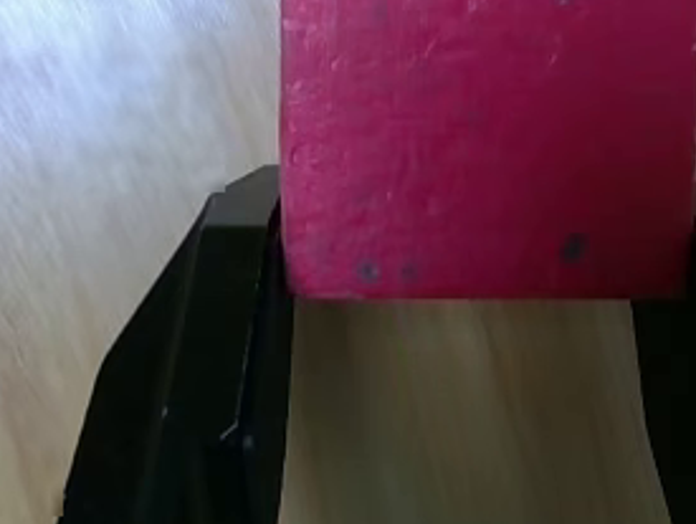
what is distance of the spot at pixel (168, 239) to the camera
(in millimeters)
~137 mm
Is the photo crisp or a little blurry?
A little blurry
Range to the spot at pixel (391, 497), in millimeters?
~145 mm
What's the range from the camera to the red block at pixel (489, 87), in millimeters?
~95 mm
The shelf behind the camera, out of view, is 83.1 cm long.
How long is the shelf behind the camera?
83.1 cm
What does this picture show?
A pinkish-red block sits between the black jaws of a gripper, above a pale surface that looks like wood.
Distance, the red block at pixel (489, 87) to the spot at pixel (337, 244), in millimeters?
~21 mm
